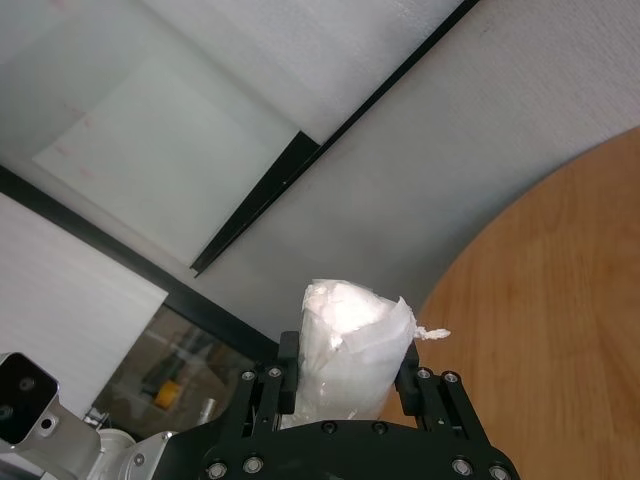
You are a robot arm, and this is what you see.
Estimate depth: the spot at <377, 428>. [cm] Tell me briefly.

I'd estimate 10.8 centimetres.

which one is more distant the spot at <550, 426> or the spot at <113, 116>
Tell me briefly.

The spot at <113, 116> is more distant.

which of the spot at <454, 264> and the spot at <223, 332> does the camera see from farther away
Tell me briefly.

The spot at <223, 332>, it's more distant.

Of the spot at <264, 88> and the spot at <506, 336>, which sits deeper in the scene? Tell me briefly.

The spot at <264, 88> is more distant.

